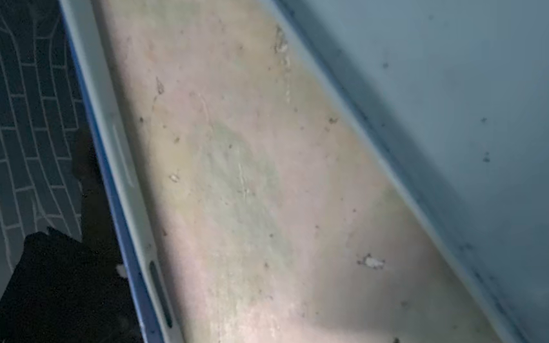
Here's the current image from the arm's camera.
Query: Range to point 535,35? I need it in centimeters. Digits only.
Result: 10.0
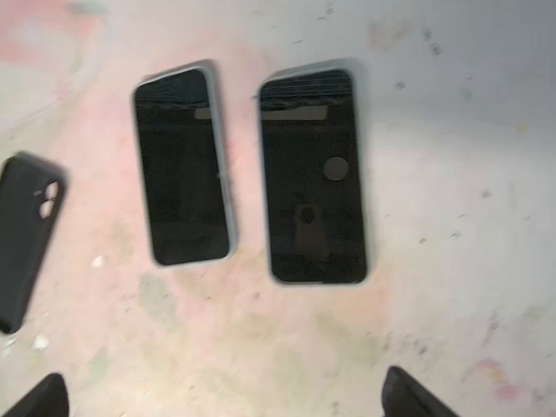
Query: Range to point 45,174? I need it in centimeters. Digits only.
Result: 26.6
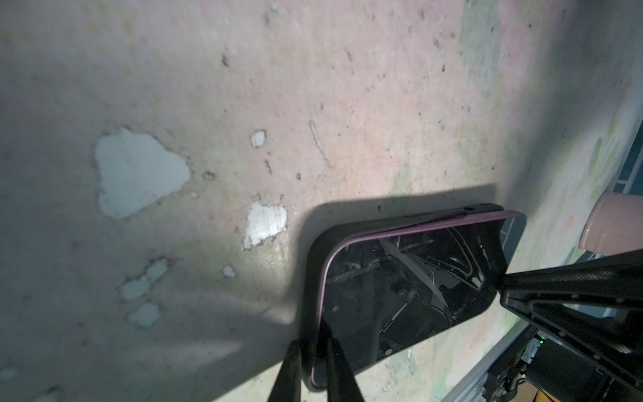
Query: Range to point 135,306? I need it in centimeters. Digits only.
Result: 6.3
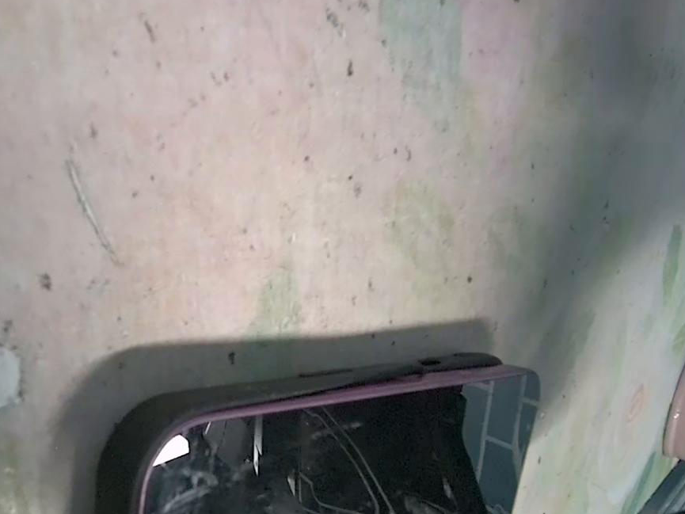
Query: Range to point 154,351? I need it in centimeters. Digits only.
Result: 9.0
